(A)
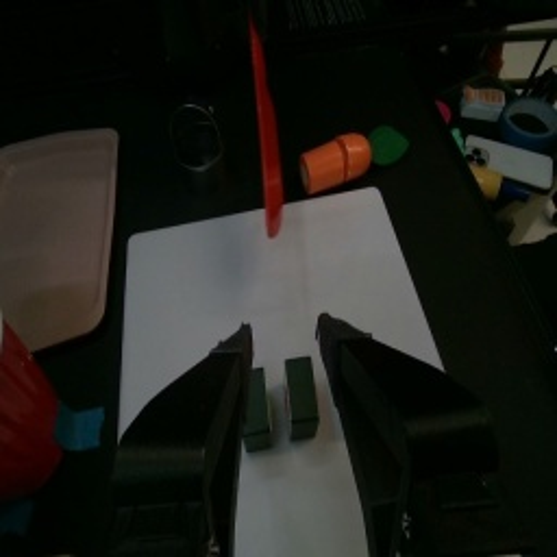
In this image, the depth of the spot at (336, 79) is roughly 445 mm.
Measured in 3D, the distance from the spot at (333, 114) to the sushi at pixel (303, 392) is 285 mm.
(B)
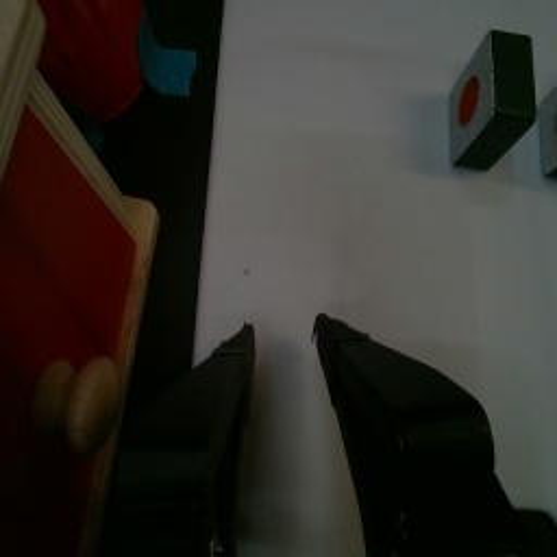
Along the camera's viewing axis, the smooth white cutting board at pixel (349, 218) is 176 mm out.
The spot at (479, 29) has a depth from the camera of 201 mm.
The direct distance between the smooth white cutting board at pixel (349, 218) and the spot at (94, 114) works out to 142 mm.
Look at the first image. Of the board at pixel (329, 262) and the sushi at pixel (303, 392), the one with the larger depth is the board.
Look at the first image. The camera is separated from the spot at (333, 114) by 414 mm.
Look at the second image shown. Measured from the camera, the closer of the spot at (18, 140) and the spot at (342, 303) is the spot at (18, 140).
